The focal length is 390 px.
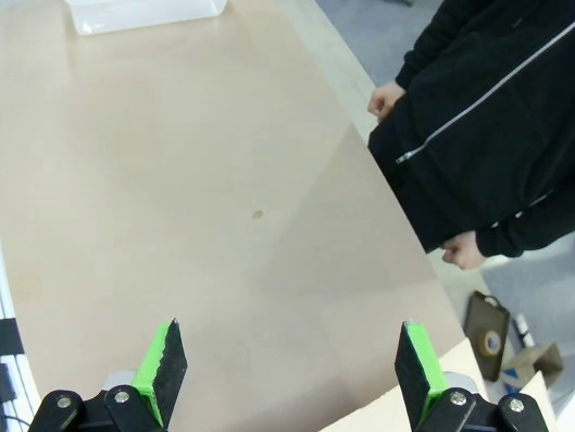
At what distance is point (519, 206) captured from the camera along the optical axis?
61.7 cm

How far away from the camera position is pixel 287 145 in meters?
0.623

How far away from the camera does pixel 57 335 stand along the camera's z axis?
16.01 inches

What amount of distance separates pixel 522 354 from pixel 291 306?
163.3 cm

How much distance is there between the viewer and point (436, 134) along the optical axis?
2.149 ft

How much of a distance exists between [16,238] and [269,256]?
0.348 metres

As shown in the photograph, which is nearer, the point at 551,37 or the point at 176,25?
the point at 551,37

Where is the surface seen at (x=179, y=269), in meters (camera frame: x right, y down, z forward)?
(-0.138, 0.069, 0.491)

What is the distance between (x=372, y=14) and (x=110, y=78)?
239.1 centimetres

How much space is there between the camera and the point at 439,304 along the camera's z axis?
1.926 feet

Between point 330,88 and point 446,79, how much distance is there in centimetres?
21.4

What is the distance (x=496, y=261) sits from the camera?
1.833m

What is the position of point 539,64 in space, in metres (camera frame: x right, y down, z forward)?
(0.371, -0.220, 0.464)

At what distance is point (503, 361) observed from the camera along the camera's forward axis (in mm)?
1643

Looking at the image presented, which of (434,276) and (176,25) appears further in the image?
(176,25)

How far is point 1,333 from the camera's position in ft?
1.590

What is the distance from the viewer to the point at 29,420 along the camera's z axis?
1.497 ft

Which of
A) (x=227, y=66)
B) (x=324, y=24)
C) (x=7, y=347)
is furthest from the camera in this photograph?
(x=324, y=24)

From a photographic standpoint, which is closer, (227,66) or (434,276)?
(434,276)

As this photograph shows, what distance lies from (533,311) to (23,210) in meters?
2.211

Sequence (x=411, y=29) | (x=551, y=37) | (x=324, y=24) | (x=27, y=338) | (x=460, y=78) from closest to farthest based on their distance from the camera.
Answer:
1. (x=27, y=338)
2. (x=551, y=37)
3. (x=460, y=78)
4. (x=324, y=24)
5. (x=411, y=29)

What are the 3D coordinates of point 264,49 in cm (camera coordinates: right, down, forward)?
(-4.1, -31.6, 70.4)

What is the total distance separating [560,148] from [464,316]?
50.82 inches
